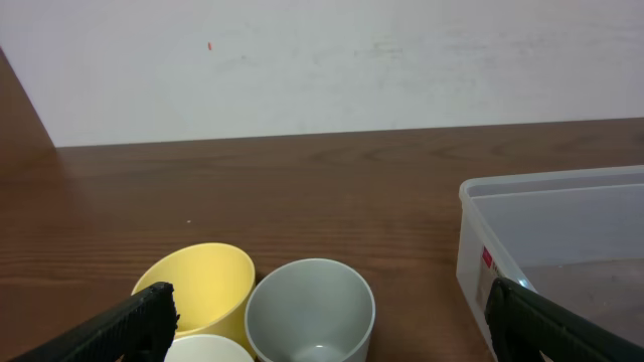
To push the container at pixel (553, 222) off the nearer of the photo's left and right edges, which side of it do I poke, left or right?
left
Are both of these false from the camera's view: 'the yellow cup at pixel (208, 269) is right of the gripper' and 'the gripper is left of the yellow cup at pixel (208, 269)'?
yes
